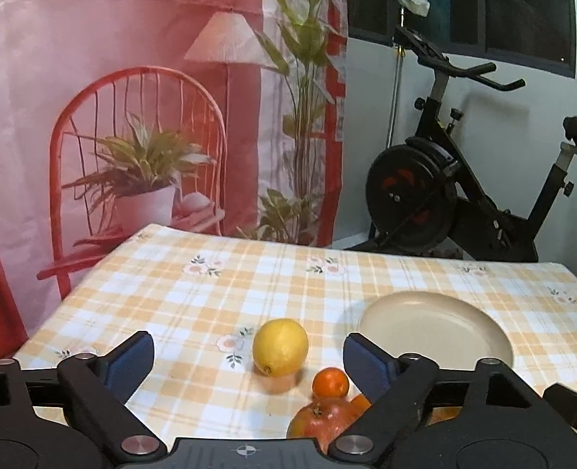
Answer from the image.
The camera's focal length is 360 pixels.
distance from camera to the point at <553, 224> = 124.2 centimetres
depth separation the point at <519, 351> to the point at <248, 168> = 51.3 centimetres
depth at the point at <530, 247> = 112.7 centimetres
